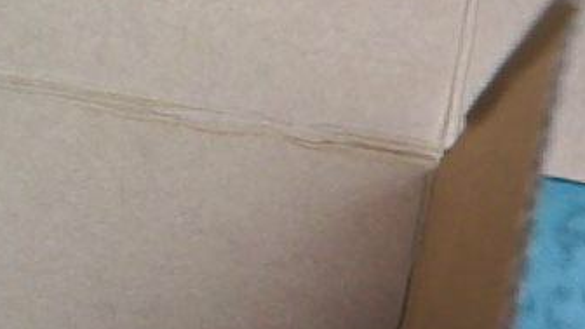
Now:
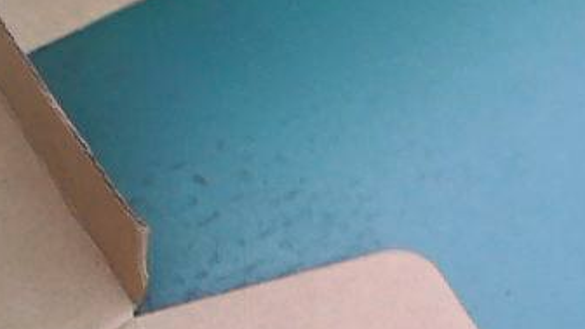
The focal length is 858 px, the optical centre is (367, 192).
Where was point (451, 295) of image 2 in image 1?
out of view
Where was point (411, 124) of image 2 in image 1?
out of view
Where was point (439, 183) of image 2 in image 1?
out of view
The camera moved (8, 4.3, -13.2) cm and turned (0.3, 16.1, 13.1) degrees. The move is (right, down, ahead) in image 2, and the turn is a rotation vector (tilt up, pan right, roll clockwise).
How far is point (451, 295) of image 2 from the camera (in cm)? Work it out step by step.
In image 1: out of view, so can't triangulate
Depth ~ 31.4 cm
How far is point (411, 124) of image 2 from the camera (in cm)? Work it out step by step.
In image 1: out of view, so can't triangulate
Depth ~ 32.3 cm
